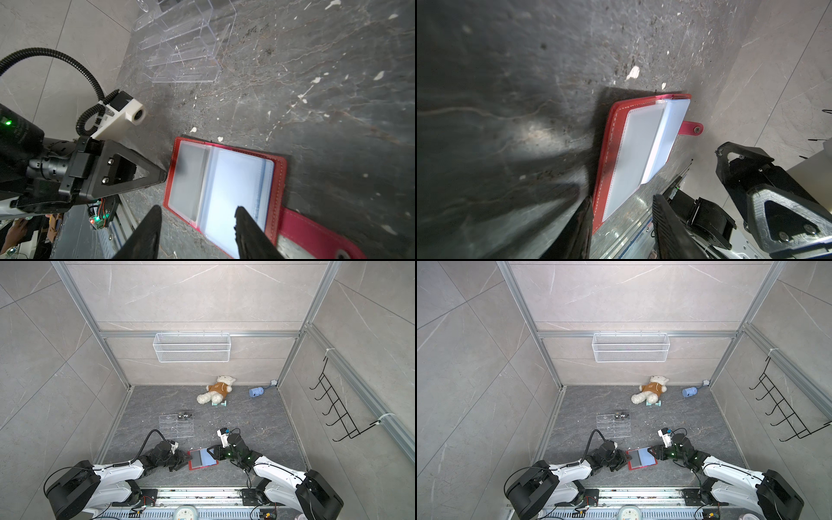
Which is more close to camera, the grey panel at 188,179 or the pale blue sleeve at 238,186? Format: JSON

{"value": "pale blue sleeve"}

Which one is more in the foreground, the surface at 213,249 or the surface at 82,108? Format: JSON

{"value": "surface at 213,249"}

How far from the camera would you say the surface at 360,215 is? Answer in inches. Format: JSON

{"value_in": 4.0}

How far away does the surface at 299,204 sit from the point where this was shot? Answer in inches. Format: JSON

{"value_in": 4.9}

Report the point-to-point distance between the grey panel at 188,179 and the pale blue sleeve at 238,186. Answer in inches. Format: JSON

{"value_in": 2.9}

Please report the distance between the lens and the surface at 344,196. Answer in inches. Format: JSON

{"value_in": 4.3}

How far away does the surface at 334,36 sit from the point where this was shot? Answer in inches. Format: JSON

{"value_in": 5.2}

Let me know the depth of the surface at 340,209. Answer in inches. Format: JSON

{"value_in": 4.3}

